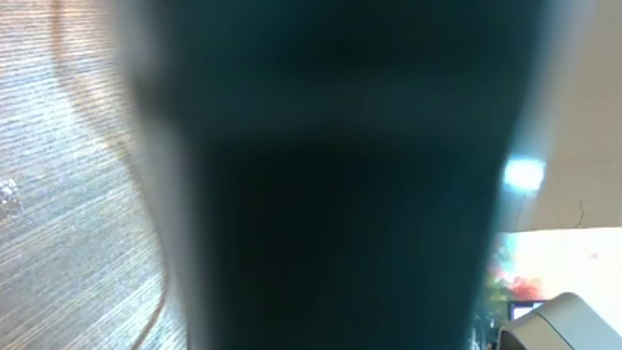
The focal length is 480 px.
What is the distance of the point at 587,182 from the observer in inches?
33.03

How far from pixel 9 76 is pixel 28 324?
0.395ft

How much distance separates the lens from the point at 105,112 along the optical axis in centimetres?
28.8

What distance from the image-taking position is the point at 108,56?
0.961 ft

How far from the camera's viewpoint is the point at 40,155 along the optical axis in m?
0.248

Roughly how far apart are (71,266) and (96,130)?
3.05 inches

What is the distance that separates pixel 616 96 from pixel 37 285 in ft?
2.760

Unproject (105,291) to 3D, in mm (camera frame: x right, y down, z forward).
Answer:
(-118, 67, 280)

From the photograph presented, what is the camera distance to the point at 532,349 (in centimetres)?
11.9

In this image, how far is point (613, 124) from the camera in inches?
30.76

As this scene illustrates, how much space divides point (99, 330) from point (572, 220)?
2.825 feet

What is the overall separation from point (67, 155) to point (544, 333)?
24.3cm

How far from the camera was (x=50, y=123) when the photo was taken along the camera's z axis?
0.255 meters

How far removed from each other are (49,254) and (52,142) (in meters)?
0.058

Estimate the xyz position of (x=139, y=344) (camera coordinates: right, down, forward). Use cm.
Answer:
(-10.7, 10.6, 30.1)

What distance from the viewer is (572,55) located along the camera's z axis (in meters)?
0.755

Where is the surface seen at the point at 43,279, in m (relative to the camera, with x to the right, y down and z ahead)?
(-0.134, 0.053, 0.245)

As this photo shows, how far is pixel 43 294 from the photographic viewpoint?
0.244 m
